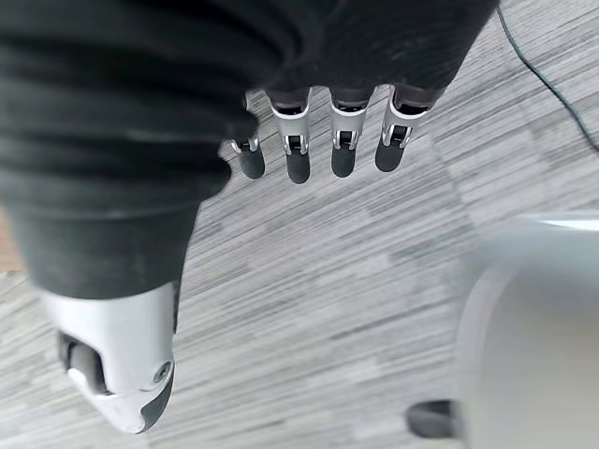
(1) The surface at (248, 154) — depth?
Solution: around 17.4 centimetres
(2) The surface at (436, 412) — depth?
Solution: around 55.1 centimetres
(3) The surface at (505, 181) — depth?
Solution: around 52.7 centimetres
